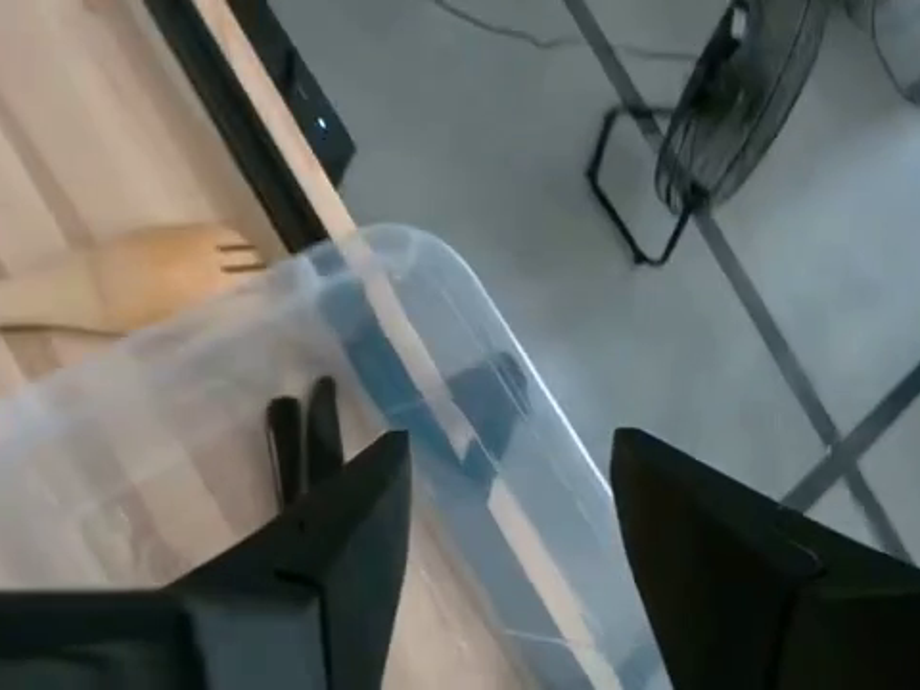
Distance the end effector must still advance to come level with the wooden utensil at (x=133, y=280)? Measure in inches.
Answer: approximately 8.0 inches
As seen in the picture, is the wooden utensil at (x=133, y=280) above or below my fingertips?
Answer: above
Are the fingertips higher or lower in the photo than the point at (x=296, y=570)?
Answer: higher
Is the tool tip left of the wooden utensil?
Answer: no
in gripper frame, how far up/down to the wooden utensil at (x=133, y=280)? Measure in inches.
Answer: 0.9 inches down
